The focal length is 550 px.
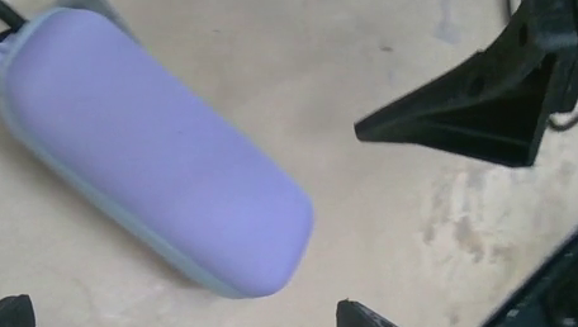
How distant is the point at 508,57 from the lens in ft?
0.68

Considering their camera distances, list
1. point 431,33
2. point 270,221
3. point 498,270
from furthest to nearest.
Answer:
point 498,270
point 431,33
point 270,221

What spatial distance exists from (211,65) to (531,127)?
179 mm

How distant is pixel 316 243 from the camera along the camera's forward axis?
381 millimetres

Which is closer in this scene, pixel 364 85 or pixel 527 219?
pixel 364 85

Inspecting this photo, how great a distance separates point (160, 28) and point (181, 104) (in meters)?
0.08

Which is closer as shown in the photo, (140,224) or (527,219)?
(140,224)

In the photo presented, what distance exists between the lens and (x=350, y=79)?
0.41 m

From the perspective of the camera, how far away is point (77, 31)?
0.23 m

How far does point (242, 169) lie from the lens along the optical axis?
0.28 m

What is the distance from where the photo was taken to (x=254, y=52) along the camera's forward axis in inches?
14.04

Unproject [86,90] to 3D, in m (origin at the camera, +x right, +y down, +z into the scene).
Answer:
(-0.087, -0.032, 0.230)

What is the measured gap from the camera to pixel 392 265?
430 mm

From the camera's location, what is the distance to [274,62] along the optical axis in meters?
0.37

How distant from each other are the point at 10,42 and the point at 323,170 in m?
0.22

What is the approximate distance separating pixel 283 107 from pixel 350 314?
246mm

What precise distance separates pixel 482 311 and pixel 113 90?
1.304ft

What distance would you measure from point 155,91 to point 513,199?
403 millimetres

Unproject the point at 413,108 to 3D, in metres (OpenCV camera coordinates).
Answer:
(0.055, -0.024, 0.260)

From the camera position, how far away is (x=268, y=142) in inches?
14.12

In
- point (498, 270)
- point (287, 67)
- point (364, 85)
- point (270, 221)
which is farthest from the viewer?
point (498, 270)

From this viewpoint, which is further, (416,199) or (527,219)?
(527,219)

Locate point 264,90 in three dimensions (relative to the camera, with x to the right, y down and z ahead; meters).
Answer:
(-0.017, -0.046, 0.360)
